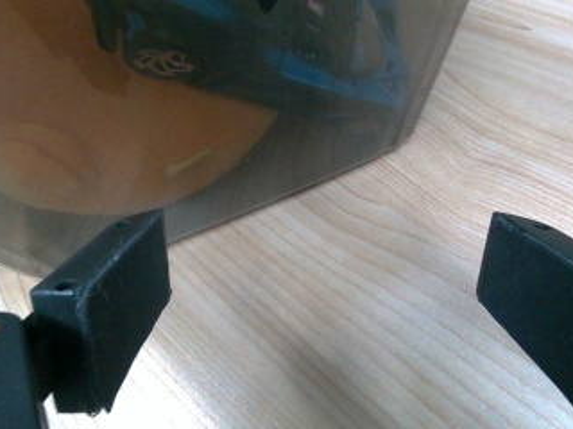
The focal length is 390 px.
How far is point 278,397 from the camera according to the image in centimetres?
13.4

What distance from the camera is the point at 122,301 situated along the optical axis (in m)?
0.074

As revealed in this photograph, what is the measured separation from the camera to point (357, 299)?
0.150 metres

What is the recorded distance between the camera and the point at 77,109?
0.102 m

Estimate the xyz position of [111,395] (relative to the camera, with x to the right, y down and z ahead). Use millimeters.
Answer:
(-32, 33, 70)

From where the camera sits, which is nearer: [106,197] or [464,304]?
[106,197]

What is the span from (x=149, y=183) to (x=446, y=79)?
17.1 centimetres

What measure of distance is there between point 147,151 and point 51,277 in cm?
6.4

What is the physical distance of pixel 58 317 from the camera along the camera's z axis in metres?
0.062

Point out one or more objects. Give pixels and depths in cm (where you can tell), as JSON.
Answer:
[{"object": "box", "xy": [174, 115], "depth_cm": 11.6}, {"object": "blue toy car", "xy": [264, 54]}]

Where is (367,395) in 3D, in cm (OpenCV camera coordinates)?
(2.8, 6.2, 13.2)

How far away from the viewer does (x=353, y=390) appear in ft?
0.436

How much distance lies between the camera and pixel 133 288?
3.11 inches

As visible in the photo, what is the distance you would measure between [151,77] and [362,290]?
105mm

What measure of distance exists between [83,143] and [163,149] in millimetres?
24

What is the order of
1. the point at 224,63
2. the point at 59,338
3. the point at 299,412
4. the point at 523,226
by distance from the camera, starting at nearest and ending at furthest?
the point at 59,338 < the point at 523,226 < the point at 224,63 < the point at 299,412

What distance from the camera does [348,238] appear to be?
165 mm

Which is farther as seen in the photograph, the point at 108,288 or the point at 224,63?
the point at 224,63
